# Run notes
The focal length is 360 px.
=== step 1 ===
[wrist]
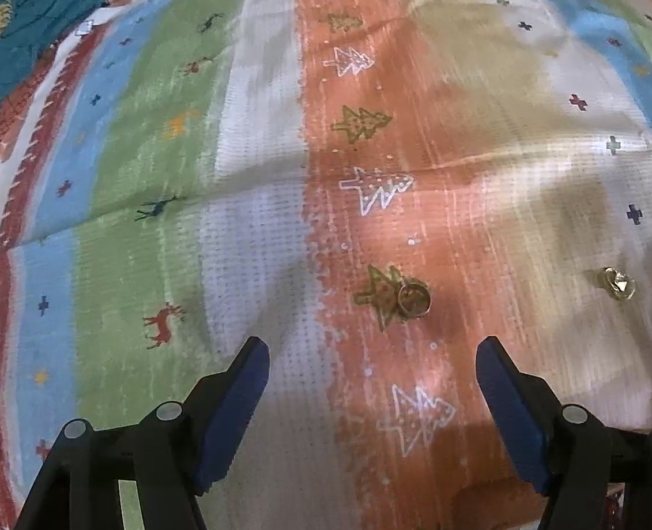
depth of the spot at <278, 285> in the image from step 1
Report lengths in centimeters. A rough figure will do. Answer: 20 cm.
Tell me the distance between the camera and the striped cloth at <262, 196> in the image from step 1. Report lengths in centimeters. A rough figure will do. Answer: 21 cm.
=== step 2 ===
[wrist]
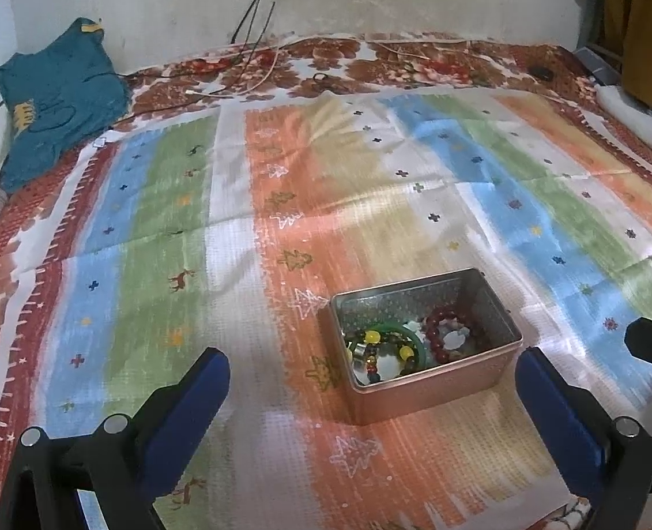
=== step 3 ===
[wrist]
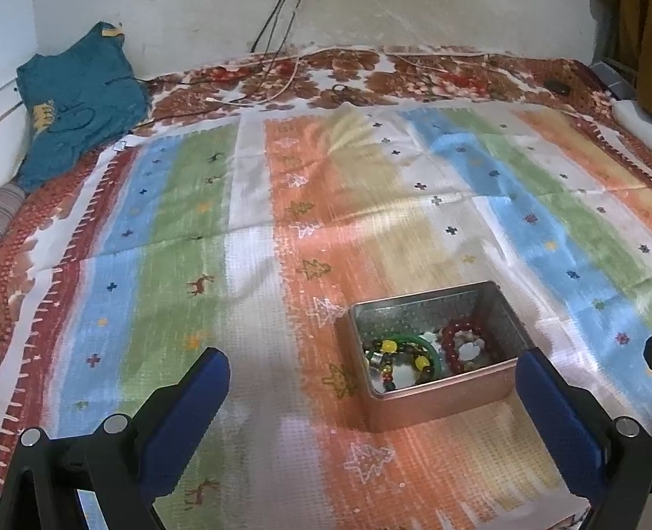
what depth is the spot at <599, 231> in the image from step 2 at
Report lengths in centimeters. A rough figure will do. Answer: 43 cm.
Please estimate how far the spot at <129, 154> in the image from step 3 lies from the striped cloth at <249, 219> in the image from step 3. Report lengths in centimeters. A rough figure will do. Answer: 42 cm.
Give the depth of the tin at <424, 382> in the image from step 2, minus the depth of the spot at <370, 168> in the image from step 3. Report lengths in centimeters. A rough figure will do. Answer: -34 cm.
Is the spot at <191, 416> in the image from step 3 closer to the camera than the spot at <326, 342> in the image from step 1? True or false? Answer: True.
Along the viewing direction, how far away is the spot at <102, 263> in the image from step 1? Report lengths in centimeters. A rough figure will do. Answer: 22 cm.
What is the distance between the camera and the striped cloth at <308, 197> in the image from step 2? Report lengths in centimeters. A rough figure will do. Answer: 49 cm.
